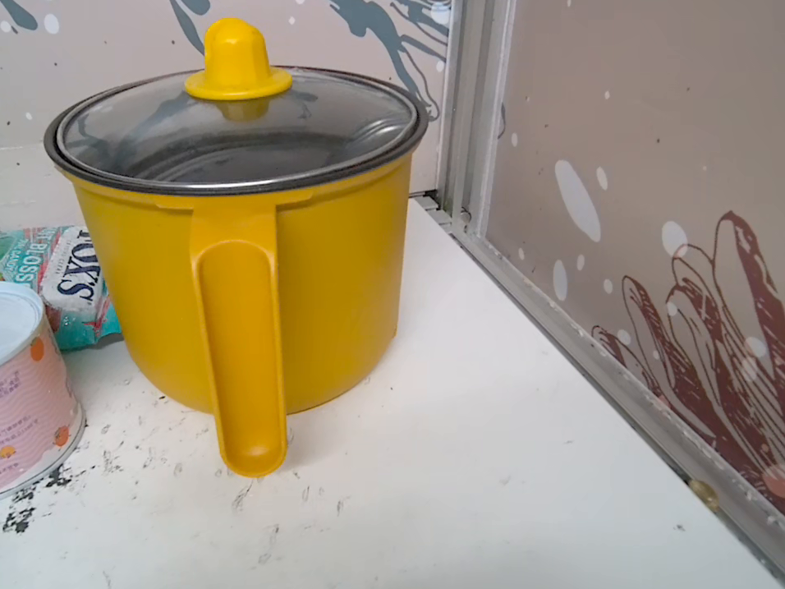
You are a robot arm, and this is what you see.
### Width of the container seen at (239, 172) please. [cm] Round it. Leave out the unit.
15

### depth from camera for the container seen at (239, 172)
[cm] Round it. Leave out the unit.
20

